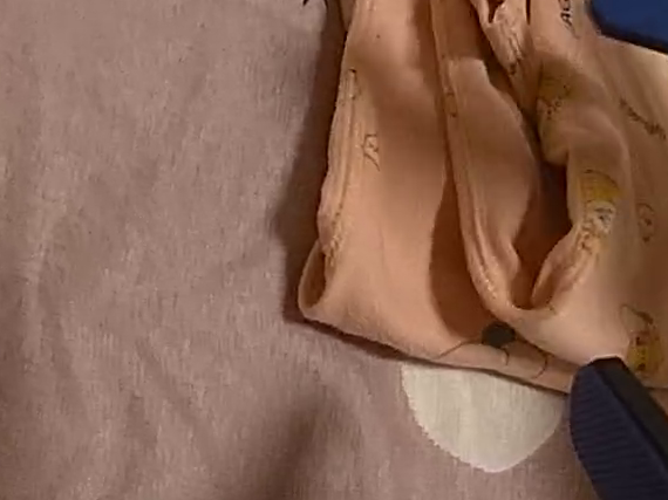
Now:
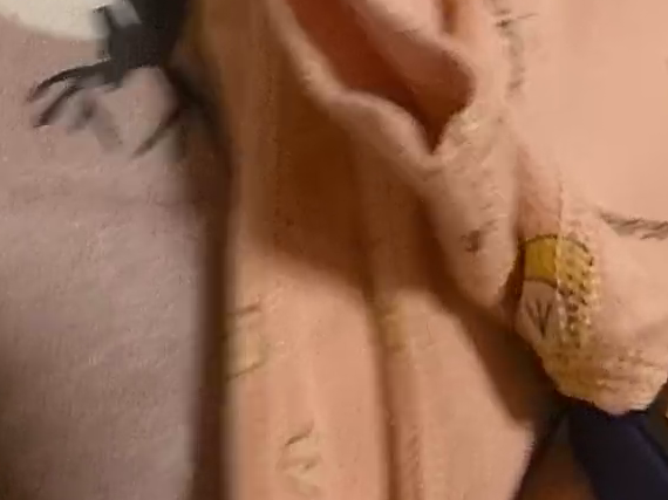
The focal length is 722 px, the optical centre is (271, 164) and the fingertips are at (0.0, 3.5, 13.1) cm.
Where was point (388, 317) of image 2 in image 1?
[450, 97]
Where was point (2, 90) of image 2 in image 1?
out of view
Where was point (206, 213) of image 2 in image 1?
[323, 39]
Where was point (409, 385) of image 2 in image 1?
[460, 131]
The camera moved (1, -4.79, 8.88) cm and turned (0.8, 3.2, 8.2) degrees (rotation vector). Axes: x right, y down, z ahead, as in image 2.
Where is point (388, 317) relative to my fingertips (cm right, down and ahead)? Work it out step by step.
In image 1: (450, 97)
Lens distortion: small
Corrected for the turn = (450, 97) rotated by (-0.8, -3.2, -8.2) degrees = (397, 86)
Disparity in y = 86 − 317 = -231 px
Pixels from centre = 86 − 164 = -78 px
Depth = (focal length × move down − pixels from centre × move ahead) / disparity = (722 × (-4.79) − (-78) × 8.88) / (-231) = (-3458.38 − (-692.64)) / (-231) = -2765.74 / (-231) = 12.0 cm
Right of the camera = (x − centre x) × depth / focal length = (388 − 271) × 12.0 / 722 = 1.9 cm
Down from the camera = (y − centre y) × depth / focal length = (317 − 164) × 12.0 / 722 = 2.5 cm
From the fingertips = (right, down, depth) − fingertips = (1.9, 2.5, 12.0) − (0.0, 3.5, 13.1) = (1.9, -1.0, -1.1) cm
Between the fingers? maybe
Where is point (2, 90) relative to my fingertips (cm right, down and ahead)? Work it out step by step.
In image 1: out of view, so can't triangulate
Depth by eye ≈ 13.4 cm
Right of the camera ≈ -5.3 cm
Down from the camera ≈ -1.4 cm
From the fingertips = (right, down, depth) − fingertips = (-5.3, -1.4, 13.4) − (0.0, 3.5, 13.1) = (-5.3, -4.9, 0.3) cm
Between the fingers? no
